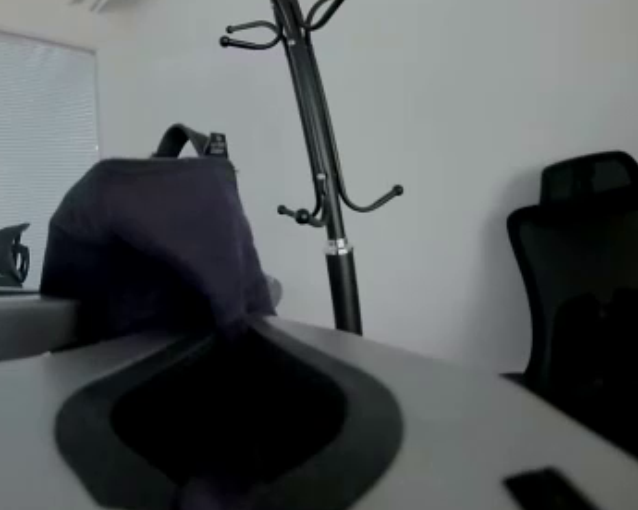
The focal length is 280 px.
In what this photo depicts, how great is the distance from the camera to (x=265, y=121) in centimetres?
114.7

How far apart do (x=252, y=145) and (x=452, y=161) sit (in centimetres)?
83.9

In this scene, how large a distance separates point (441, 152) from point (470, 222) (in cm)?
25.8

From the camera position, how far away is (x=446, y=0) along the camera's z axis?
2.482 feet

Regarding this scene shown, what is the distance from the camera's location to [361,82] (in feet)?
3.14

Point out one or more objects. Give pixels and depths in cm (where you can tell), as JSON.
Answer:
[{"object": "backpack", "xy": [154, 235]}, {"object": "coat stand", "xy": [309, 115], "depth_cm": 43.3}]

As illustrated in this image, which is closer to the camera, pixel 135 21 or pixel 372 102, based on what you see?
pixel 372 102

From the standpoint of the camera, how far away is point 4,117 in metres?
0.80

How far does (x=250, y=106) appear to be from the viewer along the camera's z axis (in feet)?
3.78

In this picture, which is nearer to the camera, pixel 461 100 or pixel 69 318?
pixel 69 318

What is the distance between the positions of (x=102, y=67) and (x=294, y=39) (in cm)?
190.8

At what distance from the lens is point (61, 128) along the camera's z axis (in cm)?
111.4

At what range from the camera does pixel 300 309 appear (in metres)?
1.35

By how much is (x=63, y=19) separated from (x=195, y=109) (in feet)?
4.41

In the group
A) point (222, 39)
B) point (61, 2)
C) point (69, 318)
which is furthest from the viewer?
point (61, 2)

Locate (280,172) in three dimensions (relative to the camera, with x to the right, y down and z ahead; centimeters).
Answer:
(-16.2, -35.9, 119.5)

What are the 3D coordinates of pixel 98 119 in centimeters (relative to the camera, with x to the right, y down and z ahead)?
(-142.6, -84.9, 130.0)

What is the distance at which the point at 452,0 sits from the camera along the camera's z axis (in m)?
0.75
